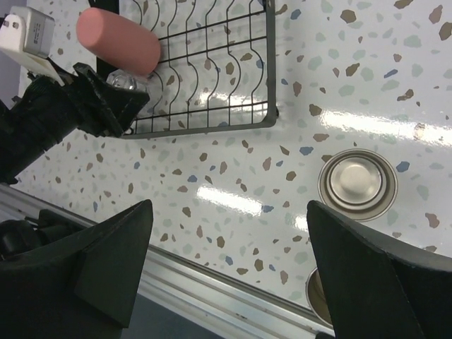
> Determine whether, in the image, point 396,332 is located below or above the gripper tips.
below
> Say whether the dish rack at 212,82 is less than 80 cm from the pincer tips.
yes
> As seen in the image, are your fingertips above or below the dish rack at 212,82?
below
